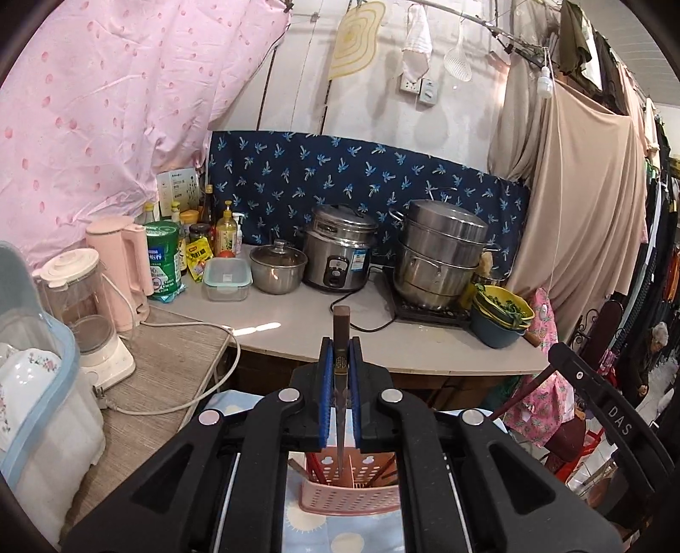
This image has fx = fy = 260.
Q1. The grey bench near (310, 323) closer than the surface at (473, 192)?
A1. Yes.

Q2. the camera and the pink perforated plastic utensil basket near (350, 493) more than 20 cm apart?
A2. Yes.

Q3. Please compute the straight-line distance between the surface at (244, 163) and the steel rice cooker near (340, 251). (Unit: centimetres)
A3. 58.1 cm.

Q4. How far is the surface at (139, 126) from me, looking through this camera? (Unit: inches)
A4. 18.8 in.

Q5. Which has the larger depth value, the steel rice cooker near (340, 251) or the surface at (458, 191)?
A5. The surface at (458, 191).

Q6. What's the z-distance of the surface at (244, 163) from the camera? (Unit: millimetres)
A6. 972 mm.

